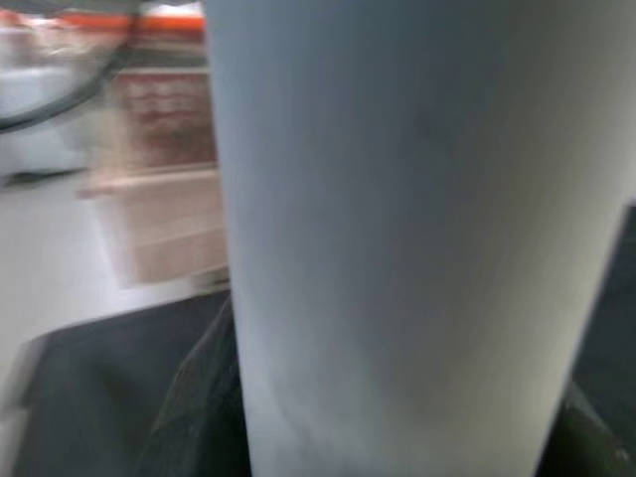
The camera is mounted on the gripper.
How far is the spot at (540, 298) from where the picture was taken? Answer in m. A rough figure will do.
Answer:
Roughly 0.05 m from the viewpoint.
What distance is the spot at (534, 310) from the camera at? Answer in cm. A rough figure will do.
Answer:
Roughly 5 cm.
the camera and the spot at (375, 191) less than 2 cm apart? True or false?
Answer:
false
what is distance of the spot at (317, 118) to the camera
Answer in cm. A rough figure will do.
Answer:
Close to 5 cm.
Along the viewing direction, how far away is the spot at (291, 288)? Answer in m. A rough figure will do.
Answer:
It's roughly 0.06 m from the lens.
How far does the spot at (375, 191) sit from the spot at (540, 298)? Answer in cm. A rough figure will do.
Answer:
Around 3 cm.
